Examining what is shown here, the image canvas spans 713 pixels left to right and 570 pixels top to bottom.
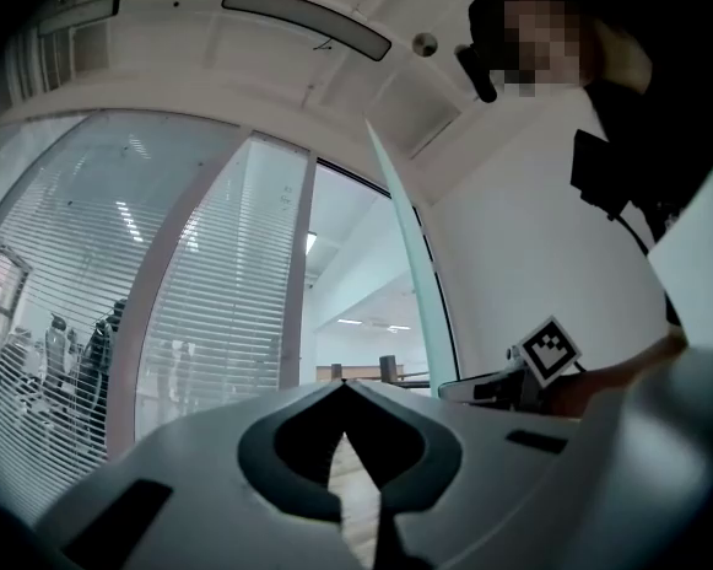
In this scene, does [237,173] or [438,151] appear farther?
[438,151]

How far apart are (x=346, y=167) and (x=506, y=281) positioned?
1.29 meters

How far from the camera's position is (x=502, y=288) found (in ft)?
3.38

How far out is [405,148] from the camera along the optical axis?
2.23 metres

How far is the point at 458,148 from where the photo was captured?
1.57m

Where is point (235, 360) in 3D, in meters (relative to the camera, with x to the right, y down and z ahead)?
(-0.328, 0.205, 0.422)

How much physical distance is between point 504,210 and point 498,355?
3.190 ft

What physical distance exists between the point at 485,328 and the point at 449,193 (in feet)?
3.95

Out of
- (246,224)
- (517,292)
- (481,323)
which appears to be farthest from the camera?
(481,323)

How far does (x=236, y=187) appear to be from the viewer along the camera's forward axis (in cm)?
63.5

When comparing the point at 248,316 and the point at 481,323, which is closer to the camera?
the point at 248,316

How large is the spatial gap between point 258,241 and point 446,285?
110.7 centimetres

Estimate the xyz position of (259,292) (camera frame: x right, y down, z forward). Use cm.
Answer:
(-30.3, 2.4, 53.7)

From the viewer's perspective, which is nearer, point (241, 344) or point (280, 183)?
point (241, 344)

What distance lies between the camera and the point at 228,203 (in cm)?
59.0

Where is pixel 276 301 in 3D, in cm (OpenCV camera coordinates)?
(-25.3, 5.2, 55.5)

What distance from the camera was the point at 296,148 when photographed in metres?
0.97

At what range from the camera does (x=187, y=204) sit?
481mm

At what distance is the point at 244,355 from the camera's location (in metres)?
0.44

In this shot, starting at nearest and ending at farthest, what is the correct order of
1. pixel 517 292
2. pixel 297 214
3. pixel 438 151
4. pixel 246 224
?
1. pixel 246 224
2. pixel 297 214
3. pixel 517 292
4. pixel 438 151

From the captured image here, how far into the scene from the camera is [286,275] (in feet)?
1.99

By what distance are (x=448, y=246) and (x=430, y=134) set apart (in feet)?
5.76

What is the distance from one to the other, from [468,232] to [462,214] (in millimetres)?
189
